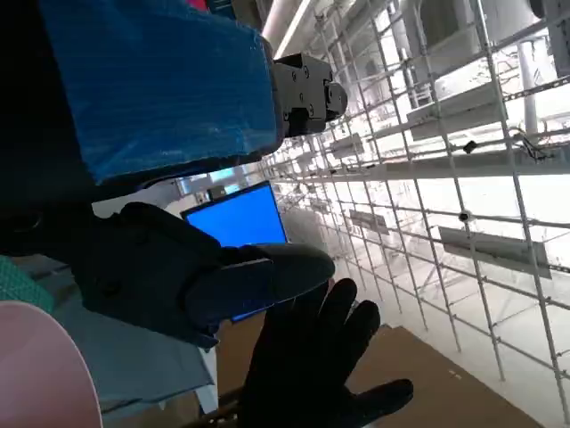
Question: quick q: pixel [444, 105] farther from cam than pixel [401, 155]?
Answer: No.

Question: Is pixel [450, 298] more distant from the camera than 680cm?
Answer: No.

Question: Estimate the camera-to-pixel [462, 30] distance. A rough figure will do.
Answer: 253cm.

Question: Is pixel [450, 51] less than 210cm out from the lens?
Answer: No.

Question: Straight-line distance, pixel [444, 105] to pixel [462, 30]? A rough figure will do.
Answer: 54cm.

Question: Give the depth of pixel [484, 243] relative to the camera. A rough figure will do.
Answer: 286cm.

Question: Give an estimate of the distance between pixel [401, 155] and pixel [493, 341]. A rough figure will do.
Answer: 188cm.

